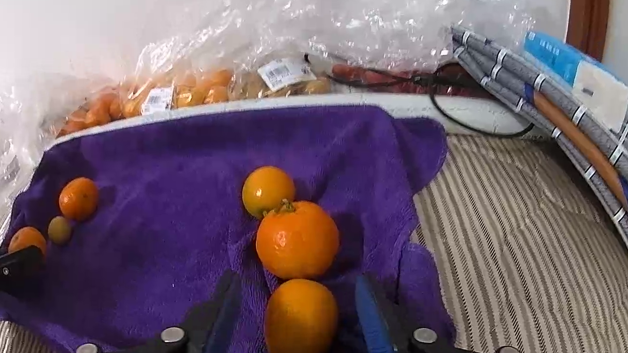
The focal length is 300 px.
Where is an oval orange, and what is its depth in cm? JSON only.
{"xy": [301, 322], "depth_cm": 11.2}
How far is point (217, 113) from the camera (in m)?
0.245
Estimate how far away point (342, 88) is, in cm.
29.9
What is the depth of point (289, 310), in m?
0.116
